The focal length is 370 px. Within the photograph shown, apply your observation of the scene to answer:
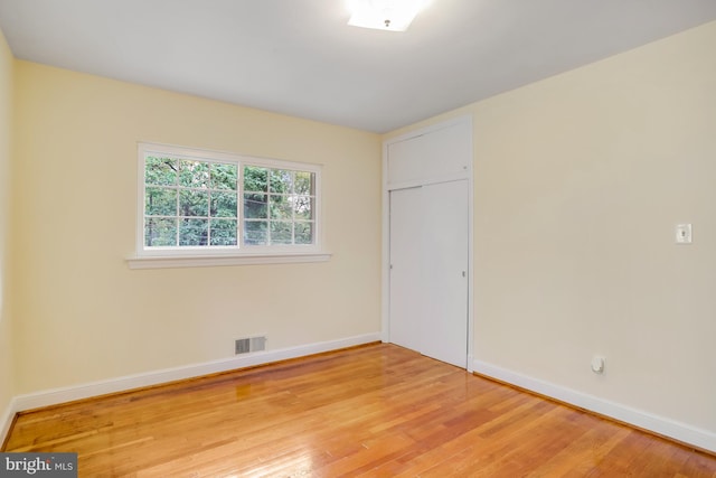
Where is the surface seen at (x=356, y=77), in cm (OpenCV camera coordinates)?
(-1, -127, 292)

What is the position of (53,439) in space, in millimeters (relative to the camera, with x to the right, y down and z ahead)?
(-1881, 1236, 2289)

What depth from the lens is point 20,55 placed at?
257 cm

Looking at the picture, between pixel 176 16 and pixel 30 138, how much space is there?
1.54 m

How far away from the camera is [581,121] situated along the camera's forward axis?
2768 mm

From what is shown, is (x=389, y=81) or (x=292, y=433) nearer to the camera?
(x=292, y=433)

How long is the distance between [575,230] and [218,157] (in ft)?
10.2

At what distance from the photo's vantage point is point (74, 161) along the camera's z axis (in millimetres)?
2826

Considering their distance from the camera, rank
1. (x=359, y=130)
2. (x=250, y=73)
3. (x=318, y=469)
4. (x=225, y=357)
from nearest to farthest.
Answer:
(x=318, y=469) → (x=250, y=73) → (x=225, y=357) → (x=359, y=130)

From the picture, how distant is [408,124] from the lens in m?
4.18

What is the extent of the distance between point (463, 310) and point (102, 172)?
3.36 meters

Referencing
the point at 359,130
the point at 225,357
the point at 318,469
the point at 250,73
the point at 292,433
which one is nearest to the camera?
the point at 318,469

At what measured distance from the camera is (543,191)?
9.83ft

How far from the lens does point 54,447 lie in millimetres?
2215

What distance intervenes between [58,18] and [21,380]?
95.7 inches

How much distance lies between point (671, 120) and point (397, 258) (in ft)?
8.97

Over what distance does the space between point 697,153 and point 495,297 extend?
1720 millimetres

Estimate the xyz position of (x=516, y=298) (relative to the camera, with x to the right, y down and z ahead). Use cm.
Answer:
(136, 51, 318)

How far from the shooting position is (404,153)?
429 centimetres

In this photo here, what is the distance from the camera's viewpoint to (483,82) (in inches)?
118

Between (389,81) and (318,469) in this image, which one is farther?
(389,81)

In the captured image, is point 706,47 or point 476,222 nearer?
point 706,47

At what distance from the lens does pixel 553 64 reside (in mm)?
2711
